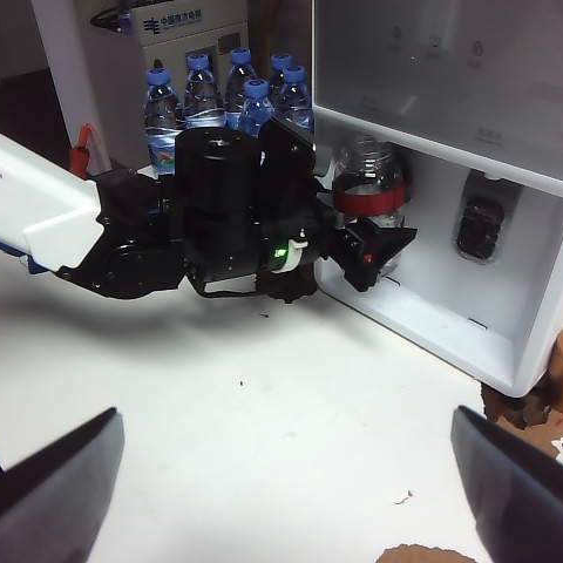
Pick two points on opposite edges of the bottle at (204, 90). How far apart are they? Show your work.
Physical size ~ 5.2 cm
Endpoints: (185, 90), (218, 90)
Size in the image = 218 - 185 = 33 px
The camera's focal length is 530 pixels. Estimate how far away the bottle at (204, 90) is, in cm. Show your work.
Depth = focal length * physical size / size in the image = 530 * 5.2 / 33 = 83.5 cm
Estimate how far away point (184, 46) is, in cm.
203.5
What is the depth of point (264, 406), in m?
0.503
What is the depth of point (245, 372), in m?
0.537
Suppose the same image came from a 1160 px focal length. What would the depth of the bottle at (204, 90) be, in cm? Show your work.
Depth = focal length * physical size / size in the image = 1160 * 5.2 / 33 = 182.8 cm
